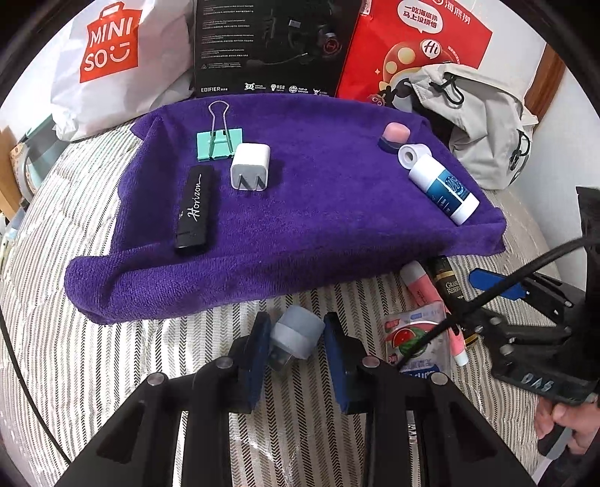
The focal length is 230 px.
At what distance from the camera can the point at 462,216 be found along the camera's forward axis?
0.179 m

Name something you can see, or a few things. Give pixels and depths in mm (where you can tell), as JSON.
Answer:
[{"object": "grey-capped small container", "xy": [297, 337], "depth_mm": 105}, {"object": "Miniso bag", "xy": [109, 48]}]

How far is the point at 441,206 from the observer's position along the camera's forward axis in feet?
0.644

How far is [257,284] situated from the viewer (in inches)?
4.50

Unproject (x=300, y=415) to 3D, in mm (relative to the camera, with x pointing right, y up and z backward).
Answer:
(2, -84, -104)

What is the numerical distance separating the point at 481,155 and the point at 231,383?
386 mm

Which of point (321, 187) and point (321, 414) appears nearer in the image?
point (321, 414)

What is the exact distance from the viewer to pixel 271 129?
0.219m

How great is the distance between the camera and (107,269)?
82mm

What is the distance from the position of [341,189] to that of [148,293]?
0.163 meters

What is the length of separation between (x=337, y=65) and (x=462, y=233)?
28.2 centimetres

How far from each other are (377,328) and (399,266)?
46 millimetres

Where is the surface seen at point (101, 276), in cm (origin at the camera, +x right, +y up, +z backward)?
(-9.3, -0.8, -8.0)

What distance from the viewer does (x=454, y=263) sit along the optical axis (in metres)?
0.175

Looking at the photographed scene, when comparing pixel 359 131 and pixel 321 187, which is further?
pixel 359 131

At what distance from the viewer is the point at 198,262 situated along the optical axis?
0.100 meters

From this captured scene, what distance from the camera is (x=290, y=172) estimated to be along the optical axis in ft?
0.615

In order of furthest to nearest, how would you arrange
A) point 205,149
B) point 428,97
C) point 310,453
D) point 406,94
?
point 406,94
point 428,97
point 205,149
point 310,453
